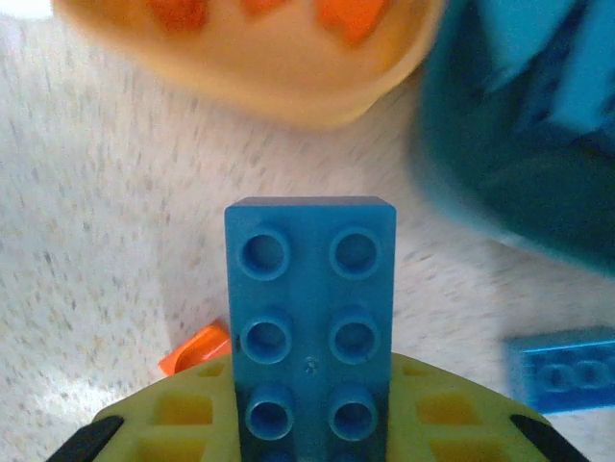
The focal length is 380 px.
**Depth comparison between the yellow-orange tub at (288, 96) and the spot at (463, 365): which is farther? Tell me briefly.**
The farther one is the spot at (463, 365).

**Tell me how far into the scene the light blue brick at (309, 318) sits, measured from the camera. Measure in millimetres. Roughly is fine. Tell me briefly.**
I'd estimate 69 millimeters.

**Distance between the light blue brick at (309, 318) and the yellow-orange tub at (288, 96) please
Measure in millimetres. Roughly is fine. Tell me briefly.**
I get 96 millimeters.

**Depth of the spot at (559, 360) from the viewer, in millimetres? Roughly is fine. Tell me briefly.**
Maybe 191 millimeters.

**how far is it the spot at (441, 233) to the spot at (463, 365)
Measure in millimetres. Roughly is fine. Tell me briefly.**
About 71 millimeters.

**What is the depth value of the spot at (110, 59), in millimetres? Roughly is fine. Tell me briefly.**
206 millimeters.

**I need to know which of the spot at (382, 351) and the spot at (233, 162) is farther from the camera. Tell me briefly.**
I think the spot at (233, 162).

